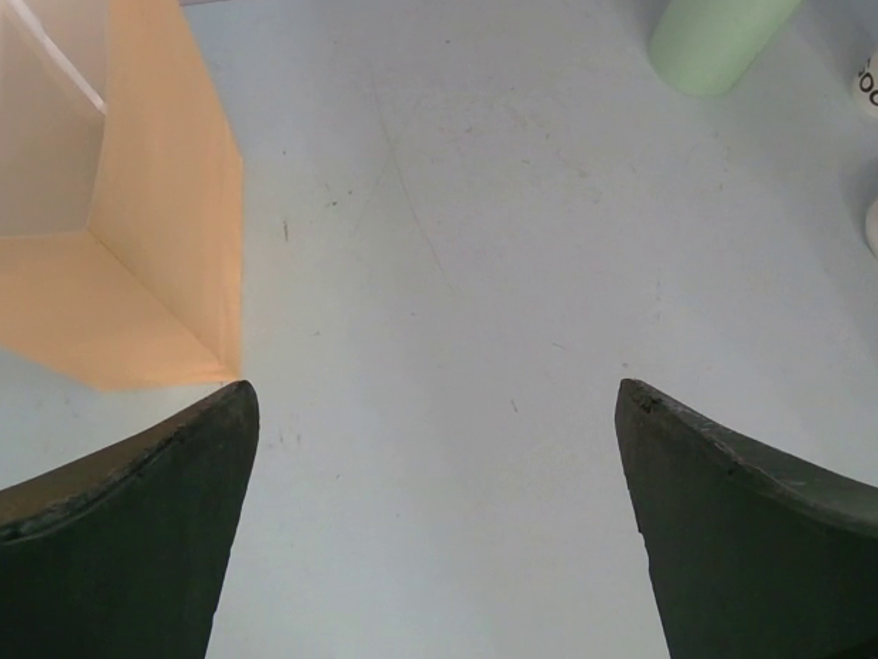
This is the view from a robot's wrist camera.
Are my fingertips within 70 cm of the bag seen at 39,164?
yes
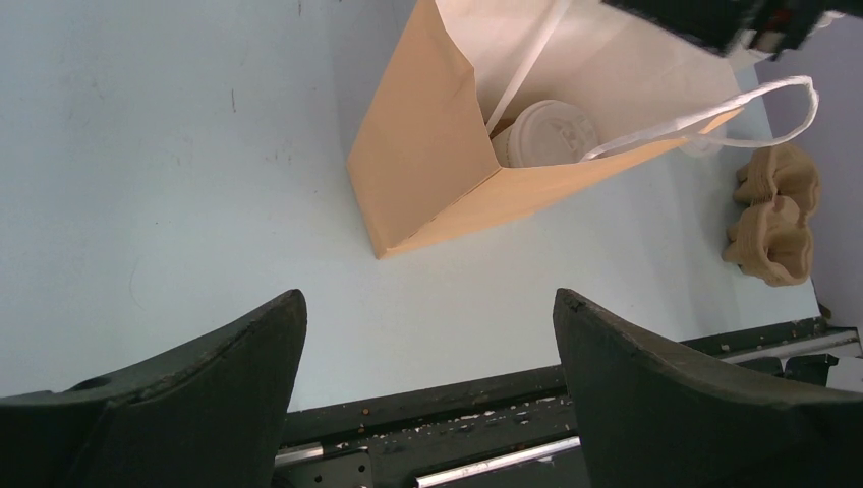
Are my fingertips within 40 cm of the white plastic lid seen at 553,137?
yes
